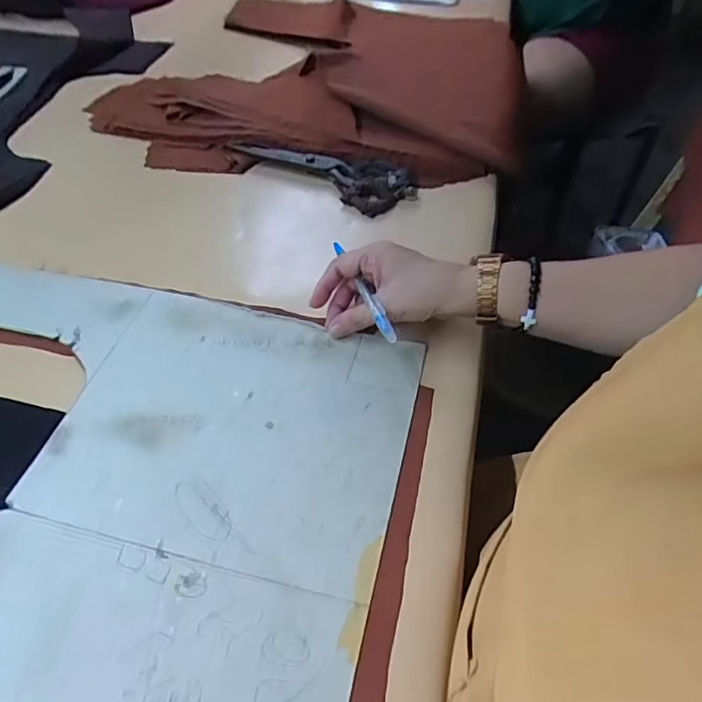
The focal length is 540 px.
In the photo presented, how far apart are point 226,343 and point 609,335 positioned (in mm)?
313

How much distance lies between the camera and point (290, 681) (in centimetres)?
31.0

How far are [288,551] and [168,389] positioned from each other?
167mm

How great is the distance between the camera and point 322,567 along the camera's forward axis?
1.154 feet

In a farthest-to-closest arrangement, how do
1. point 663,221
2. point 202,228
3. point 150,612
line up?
1. point 663,221
2. point 202,228
3. point 150,612

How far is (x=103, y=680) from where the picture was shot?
1.019ft

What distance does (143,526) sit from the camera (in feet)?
1.20

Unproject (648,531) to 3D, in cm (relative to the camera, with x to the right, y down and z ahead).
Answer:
(9.4, 5.7, 17.0)

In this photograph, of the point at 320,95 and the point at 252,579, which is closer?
the point at 252,579

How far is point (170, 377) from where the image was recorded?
1.465ft

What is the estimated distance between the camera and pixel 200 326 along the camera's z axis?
480 mm

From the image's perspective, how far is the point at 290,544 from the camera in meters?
0.36

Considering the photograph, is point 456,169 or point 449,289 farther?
point 456,169

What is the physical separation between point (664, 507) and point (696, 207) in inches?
33.65

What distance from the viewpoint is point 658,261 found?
39.3 cm

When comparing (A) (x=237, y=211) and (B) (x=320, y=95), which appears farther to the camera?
(B) (x=320, y=95)

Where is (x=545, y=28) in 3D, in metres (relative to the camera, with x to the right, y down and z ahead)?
(0.349, -0.579, 0.971)

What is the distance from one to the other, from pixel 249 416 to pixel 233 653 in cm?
16.6

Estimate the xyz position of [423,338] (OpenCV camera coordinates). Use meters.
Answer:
(0.063, -0.011, 0.473)

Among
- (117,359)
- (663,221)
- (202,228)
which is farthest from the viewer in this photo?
(663,221)

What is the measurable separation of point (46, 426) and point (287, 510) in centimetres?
20.7

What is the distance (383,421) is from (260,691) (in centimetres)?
19.5

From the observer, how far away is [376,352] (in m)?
0.47
